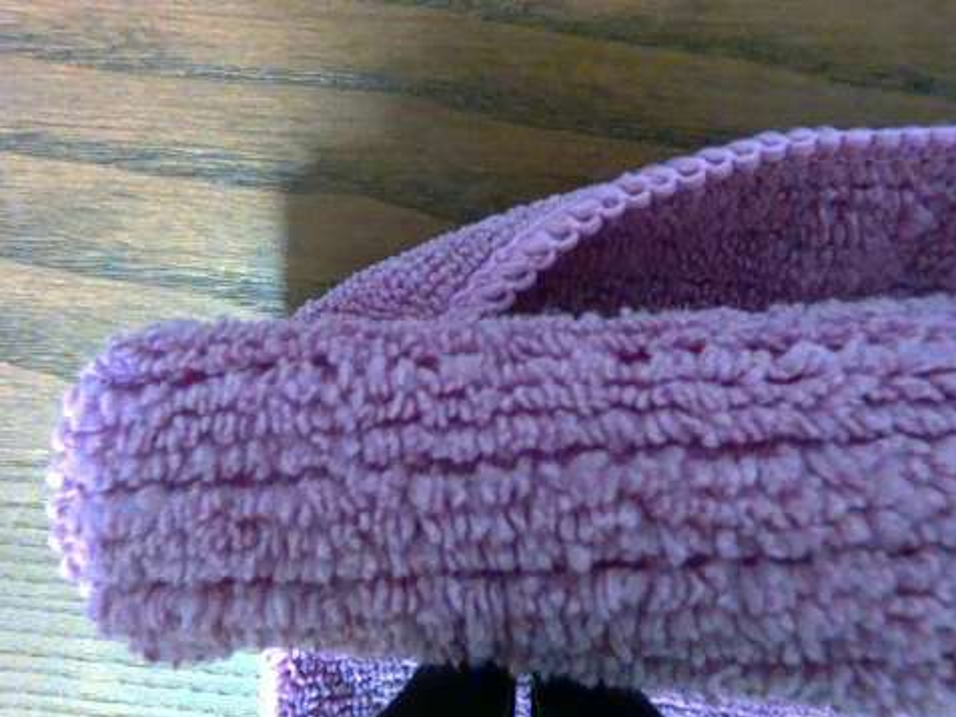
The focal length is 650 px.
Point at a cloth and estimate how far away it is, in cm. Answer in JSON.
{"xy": [698, 443], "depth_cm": 5.0}
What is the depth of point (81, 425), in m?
0.05
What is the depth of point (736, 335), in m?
0.05
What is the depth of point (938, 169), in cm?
6.5
